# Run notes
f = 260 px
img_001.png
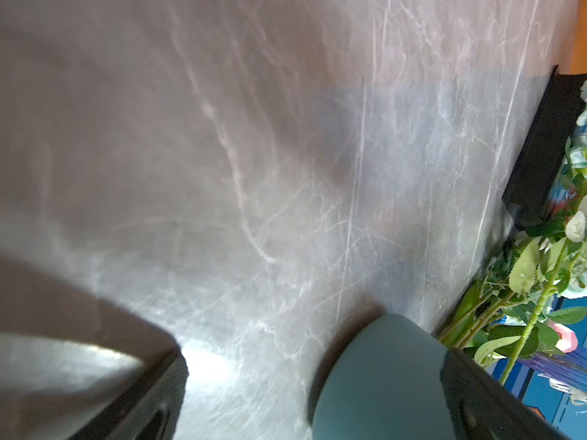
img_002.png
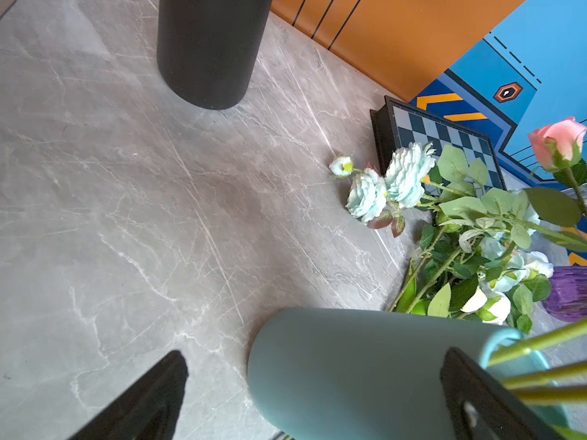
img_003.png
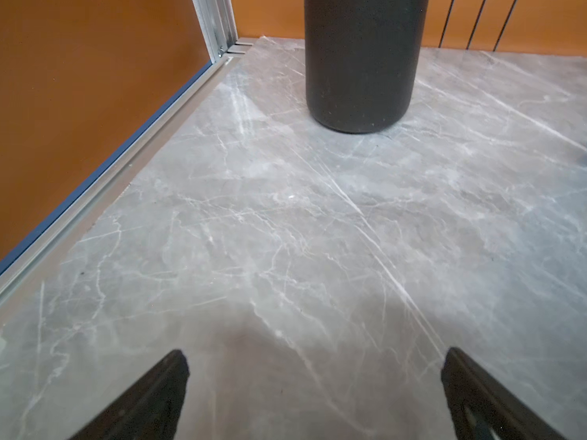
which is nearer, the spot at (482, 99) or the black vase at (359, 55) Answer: the black vase at (359, 55)
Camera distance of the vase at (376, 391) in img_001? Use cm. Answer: 13.9cm
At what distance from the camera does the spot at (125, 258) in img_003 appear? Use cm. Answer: 18.3cm
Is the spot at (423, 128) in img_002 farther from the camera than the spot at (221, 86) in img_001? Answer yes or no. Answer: yes
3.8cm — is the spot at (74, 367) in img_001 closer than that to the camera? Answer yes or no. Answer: no
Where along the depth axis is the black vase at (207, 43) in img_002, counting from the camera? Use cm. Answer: 24.3cm
